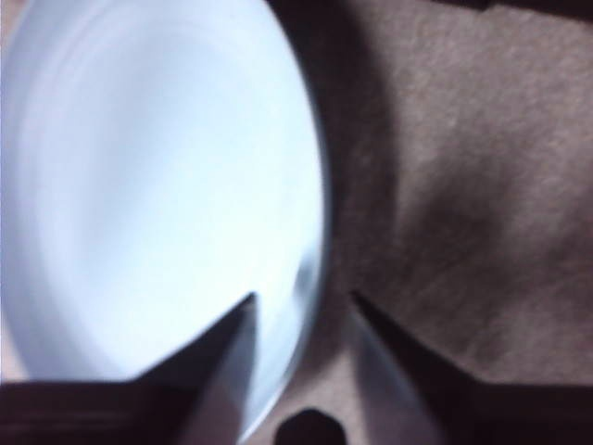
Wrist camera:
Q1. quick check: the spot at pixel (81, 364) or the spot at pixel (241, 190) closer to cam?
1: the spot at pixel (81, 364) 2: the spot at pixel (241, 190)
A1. 2: the spot at pixel (241, 190)

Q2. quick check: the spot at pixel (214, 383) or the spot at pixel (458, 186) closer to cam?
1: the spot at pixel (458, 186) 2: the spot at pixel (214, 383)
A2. 2: the spot at pixel (214, 383)

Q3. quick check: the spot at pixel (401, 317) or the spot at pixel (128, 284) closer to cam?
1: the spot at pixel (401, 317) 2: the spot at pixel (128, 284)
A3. 1: the spot at pixel (401, 317)

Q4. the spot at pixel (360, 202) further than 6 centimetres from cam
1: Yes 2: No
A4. 1: Yes

